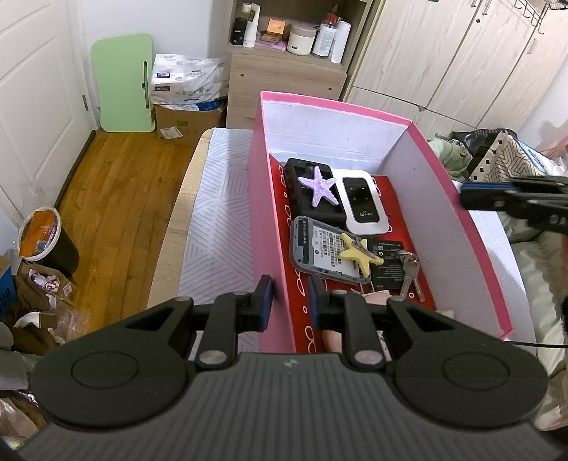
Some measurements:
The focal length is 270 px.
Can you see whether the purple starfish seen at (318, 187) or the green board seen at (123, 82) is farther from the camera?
the green board

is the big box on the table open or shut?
open at the top

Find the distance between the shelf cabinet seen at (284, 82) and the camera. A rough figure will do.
92 cm

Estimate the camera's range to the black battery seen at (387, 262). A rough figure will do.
28 cm

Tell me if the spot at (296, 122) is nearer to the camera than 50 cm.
yes

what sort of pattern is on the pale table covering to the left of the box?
geometric lines

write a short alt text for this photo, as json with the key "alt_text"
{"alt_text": "a robot gripper over an open pink-edged box holding starfish shapes, keys and small gadgets on a table"}

